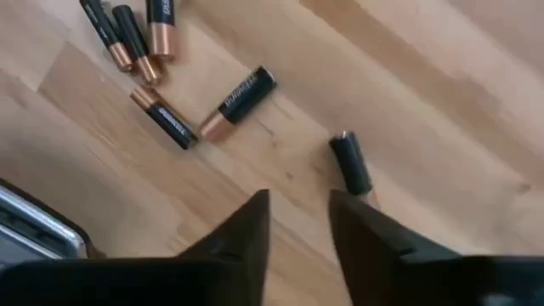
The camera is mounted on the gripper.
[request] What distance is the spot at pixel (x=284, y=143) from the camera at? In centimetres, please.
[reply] 15.5 centimetres
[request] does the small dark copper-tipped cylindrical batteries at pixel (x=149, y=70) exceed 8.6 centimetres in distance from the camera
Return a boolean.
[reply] true
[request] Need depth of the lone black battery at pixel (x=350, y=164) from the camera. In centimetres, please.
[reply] 14.8 centimetres
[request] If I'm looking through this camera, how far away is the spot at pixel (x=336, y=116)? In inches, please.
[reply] 5.9 inches
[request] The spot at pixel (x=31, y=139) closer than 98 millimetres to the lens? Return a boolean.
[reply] false
